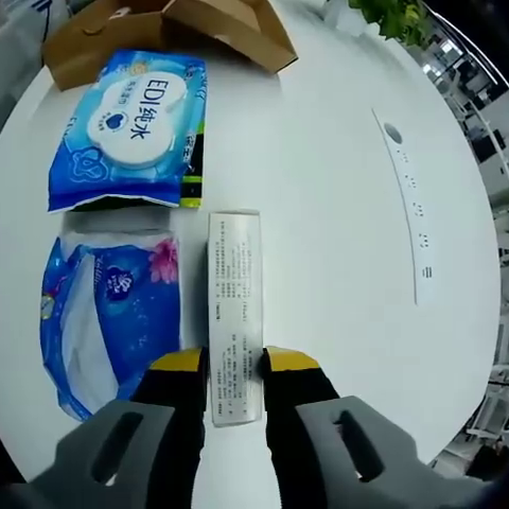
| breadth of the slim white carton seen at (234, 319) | 27 millimeters |
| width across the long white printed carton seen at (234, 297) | 27 millimeters |
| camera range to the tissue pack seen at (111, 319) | 97 millimeters |
